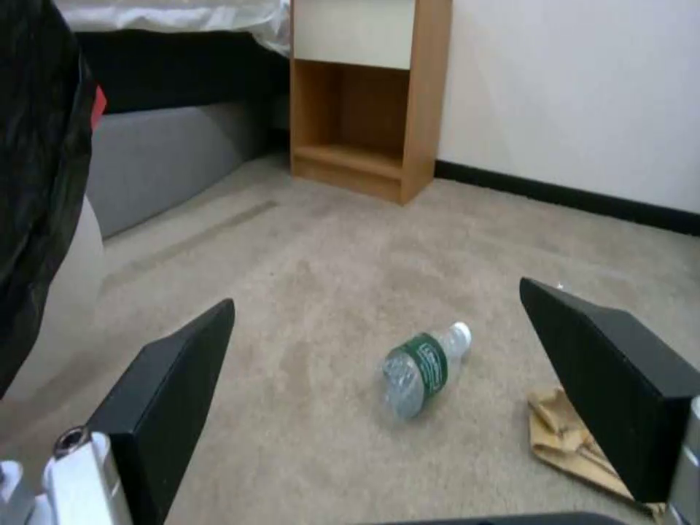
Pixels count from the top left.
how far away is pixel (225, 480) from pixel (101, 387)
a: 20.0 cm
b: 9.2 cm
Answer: a
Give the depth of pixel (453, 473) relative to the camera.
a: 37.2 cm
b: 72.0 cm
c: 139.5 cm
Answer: a
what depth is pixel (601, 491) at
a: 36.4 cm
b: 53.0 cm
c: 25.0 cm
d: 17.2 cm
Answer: a
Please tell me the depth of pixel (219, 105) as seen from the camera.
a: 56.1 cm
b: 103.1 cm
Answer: b
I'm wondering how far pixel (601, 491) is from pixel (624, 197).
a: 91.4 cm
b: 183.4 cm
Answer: a
